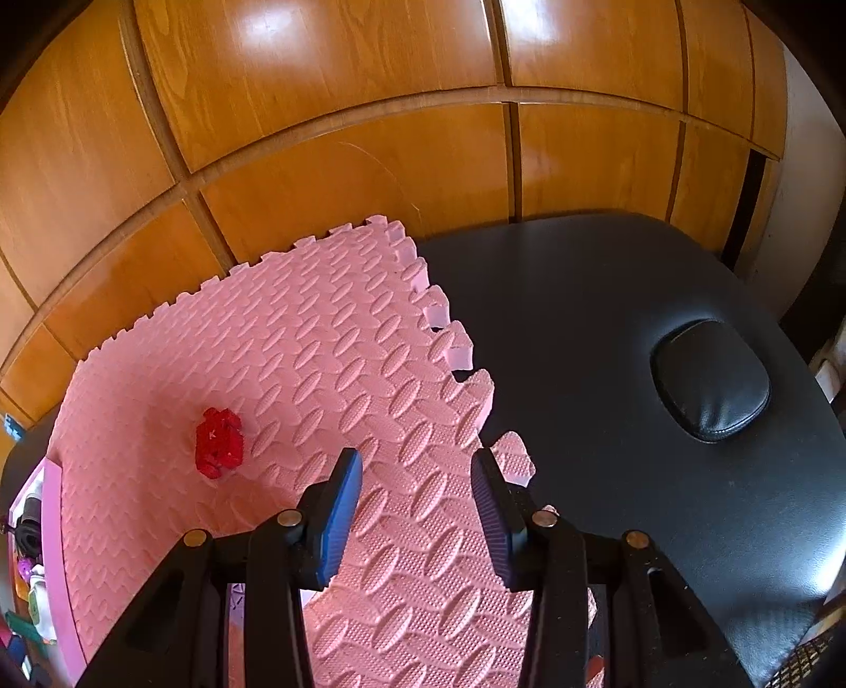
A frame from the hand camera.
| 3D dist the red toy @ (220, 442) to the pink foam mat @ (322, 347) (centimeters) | 10.1 |
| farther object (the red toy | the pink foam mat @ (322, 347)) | pink foam mat |
